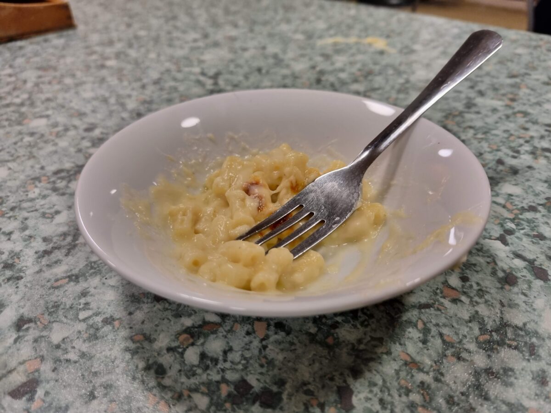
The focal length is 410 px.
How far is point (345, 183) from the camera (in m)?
0.201
